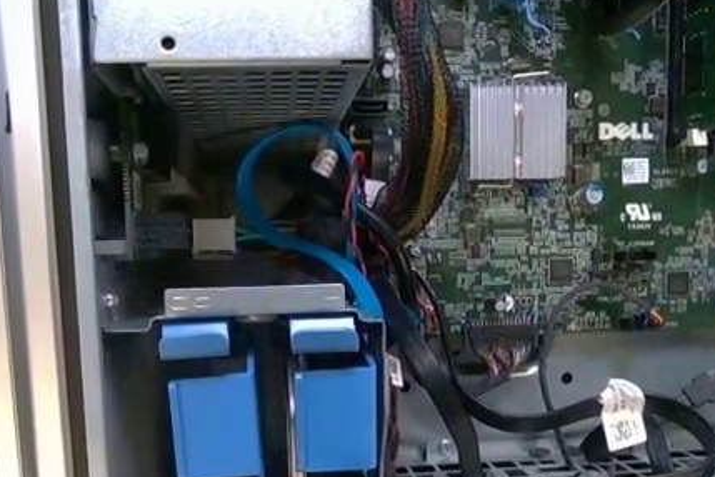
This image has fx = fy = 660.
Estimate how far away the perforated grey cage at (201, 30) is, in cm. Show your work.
Physical size ≈ 6.2 cm
Endpoints: (92, 30), (372, 30)
Size in the image = 372 - 92 = 280 px
Distance = focal length × physical size / size in the image = 660 × 6.2 / 280 = 14.6 cm
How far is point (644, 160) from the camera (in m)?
0.300
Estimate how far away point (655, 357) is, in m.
0.325
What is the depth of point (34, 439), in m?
0.320
